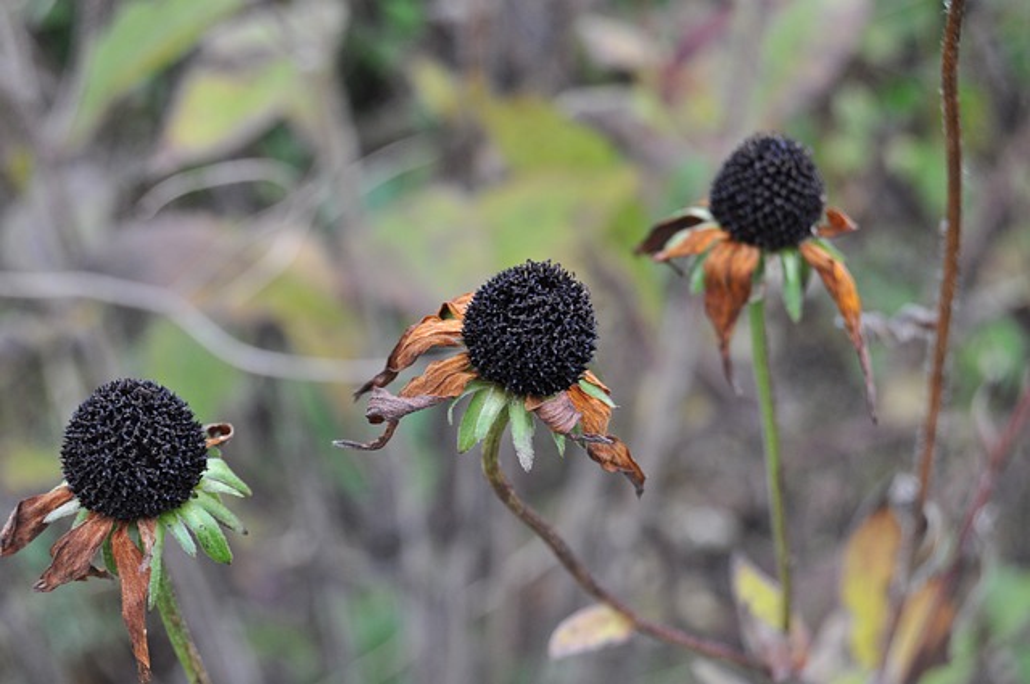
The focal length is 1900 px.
The depth of the yellow-green leaf at x=869, y=581 is 0.29 meters.
From the lens, the spiky black seed cone at x=132, y=451 is about 0.20 meters away.
Of the pair the drooping dried petal at x=845, y=308 and the spot at pixel x=844, y=0, the one farther out is the spot at pixel x=844, y=0.
distance from the yellow-green leaf at x=869, y=581 to the spiky black seed cone at x=132, y=451 is roughly 0.13 meters
